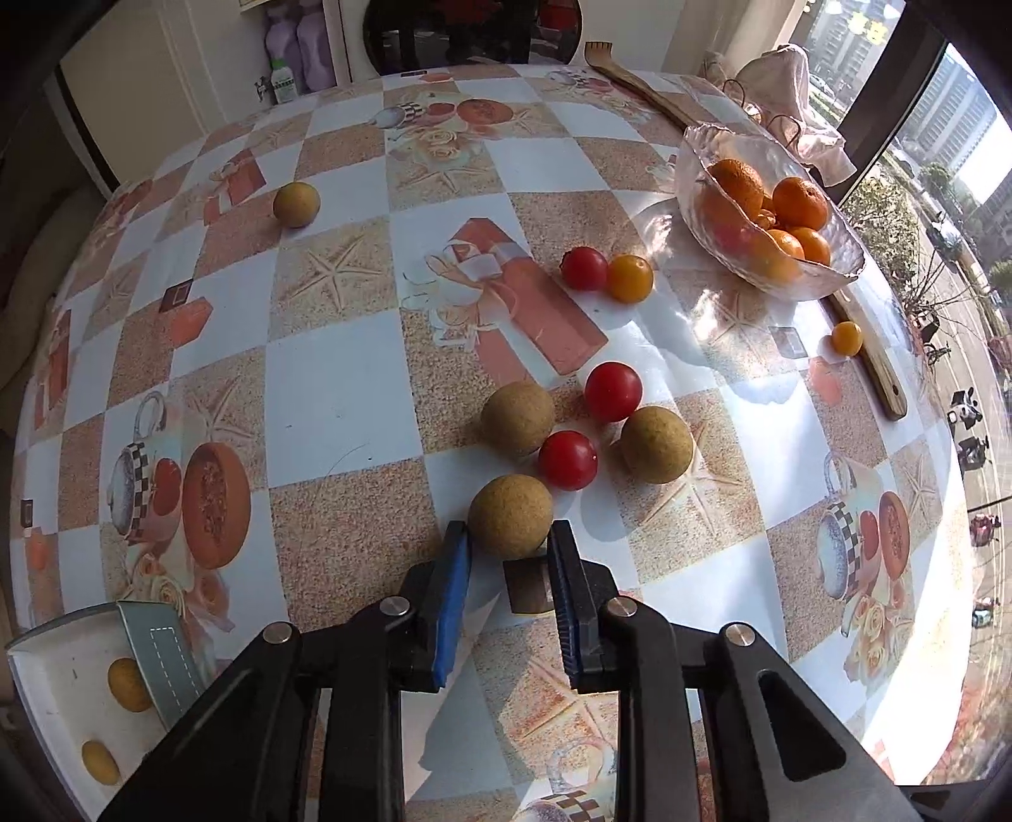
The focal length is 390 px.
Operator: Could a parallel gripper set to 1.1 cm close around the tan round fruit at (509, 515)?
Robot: No.
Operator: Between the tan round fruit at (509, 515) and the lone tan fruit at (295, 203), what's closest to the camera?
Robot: The tan round fruit.
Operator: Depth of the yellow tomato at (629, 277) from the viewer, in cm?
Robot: 15.2 cm.
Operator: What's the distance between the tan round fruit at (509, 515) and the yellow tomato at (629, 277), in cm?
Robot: 11.1 cm.
